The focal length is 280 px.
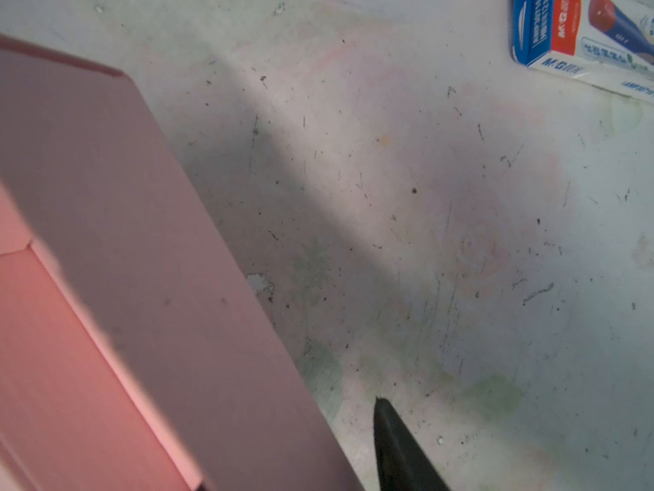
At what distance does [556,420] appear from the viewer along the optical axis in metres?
0.197

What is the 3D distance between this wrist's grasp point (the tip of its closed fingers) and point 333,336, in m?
0.064

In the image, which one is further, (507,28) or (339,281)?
(507,28)

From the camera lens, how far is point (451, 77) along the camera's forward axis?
0.180m

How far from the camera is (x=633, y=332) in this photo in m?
0.219

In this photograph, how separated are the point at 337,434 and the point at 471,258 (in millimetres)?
129

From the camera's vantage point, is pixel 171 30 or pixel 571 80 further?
pixel 571 80

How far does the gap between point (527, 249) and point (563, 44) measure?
120 millimetres

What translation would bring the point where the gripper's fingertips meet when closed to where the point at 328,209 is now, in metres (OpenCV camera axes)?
(0.006, -0.073, 0.065)

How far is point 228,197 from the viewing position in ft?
0.467

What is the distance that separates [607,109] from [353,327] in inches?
9.46

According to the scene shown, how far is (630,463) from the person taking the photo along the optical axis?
0.216 m

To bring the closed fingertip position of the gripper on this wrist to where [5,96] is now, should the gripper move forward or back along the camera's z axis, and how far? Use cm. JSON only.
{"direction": "back", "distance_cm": 4.0}

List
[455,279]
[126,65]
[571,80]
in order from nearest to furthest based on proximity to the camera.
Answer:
1. [126,65]
2. [455,279]
3. [571,80]

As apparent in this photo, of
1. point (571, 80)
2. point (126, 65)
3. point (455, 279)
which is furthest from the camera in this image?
point (571, 80)

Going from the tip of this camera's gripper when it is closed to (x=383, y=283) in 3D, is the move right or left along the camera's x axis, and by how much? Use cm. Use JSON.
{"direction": "right", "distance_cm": 3.8}

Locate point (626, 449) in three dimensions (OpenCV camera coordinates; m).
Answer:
(0.230, 0.147, 0.215)

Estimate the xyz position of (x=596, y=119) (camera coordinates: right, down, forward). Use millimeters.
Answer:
(194, -85, 212)

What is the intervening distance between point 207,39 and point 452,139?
0.488ft

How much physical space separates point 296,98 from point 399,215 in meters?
0.085

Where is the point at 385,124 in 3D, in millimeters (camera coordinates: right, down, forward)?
(34, -66, 167)

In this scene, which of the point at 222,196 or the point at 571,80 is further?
the point at 571,80

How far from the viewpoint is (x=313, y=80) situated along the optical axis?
15.6 cm

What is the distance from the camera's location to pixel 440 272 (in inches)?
6.87

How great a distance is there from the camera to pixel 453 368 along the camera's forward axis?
175 millimetres

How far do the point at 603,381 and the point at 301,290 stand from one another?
0.237 m

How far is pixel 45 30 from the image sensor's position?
0.124 m
